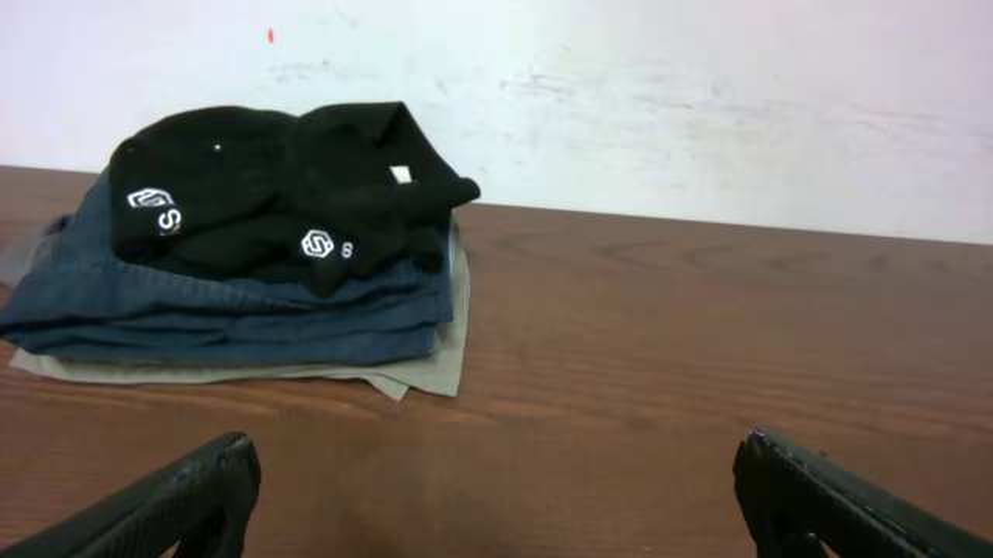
<question>Please estimate how far the blue garment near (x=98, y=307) lies ahead of the gripper tips along its pointing axis. Measure in centimeters. Reply in plain English.</question>
<answer>That'd be 17.5 cm.</answer>
<question>Which way must you shift to be aligned with the blue garment: left or right? Reply in plain English.</question>
<answer>Left, judging by the image.</answer>
